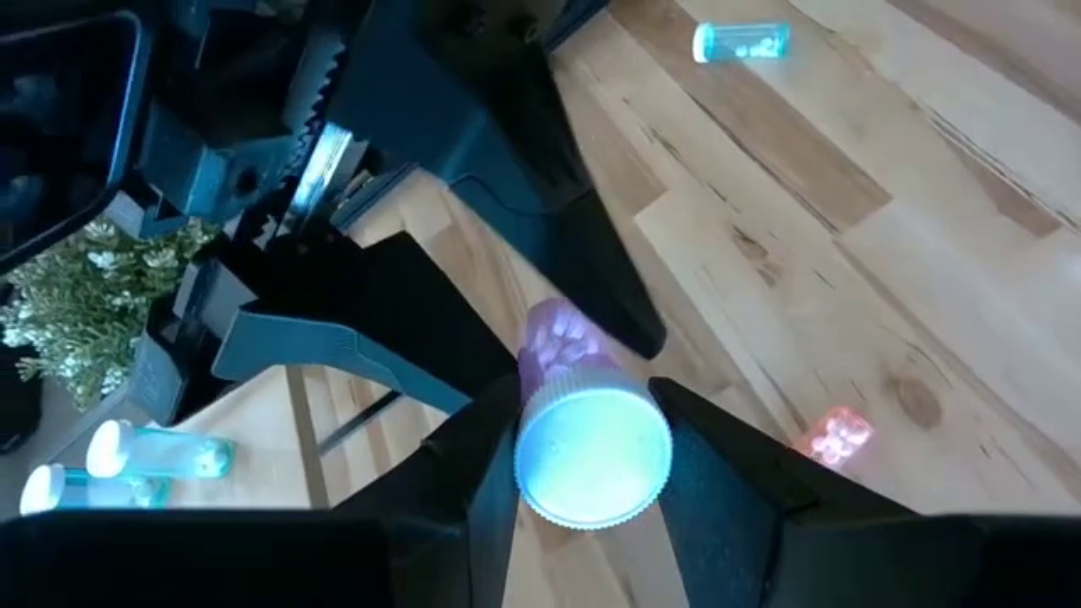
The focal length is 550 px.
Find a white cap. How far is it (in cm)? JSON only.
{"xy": [595, 436], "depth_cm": 9.1}
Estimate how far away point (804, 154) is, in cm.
35.8
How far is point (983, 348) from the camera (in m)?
0.280
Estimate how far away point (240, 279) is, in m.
0.149
